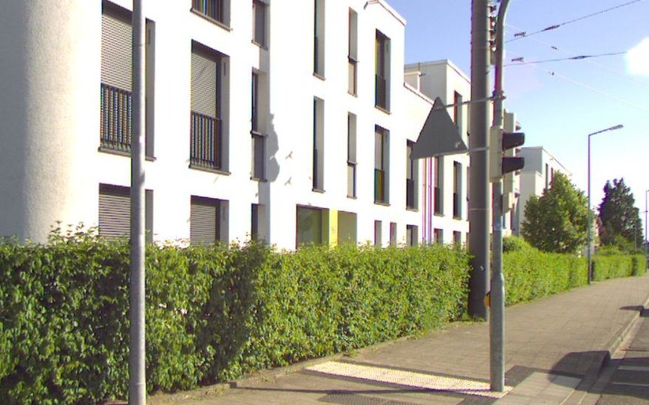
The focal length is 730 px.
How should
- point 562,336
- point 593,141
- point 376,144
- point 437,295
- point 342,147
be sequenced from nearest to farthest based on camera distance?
point 562,336, point 437,295, point 342,147, point 376,144, point 593,141

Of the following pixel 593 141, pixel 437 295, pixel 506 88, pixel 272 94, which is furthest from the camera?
pixel 593 141

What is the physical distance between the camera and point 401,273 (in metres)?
13.2

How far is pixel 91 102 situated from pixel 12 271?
5.62 metres

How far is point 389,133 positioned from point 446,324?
9831mm

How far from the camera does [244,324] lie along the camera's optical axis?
8254mm

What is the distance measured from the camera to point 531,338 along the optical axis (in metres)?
13.8

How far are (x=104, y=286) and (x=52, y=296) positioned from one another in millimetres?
480

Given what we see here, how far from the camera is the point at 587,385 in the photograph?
9793 millimetres

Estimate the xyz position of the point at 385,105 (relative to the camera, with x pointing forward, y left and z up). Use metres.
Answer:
(23.77, -1.81, 2.87)

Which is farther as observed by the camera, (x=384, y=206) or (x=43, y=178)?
(x=384, y=206)

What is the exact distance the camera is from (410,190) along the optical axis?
26.7 metres

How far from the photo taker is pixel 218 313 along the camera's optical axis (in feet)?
25.5

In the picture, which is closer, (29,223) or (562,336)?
(29,223)

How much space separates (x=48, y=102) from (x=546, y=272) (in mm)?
21719

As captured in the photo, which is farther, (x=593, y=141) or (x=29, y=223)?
(x=593, y=141)

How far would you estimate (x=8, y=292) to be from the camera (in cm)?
573

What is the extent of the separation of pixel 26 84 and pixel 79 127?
3.22ft

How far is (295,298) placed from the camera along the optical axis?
377 inches

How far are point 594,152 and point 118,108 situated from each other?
38.0 metres

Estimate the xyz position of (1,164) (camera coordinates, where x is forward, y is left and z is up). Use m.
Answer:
(10.07, 4.67, 0.55)

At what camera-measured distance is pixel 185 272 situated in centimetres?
729

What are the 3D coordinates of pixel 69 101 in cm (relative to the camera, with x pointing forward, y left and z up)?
(1060, 380, 147)
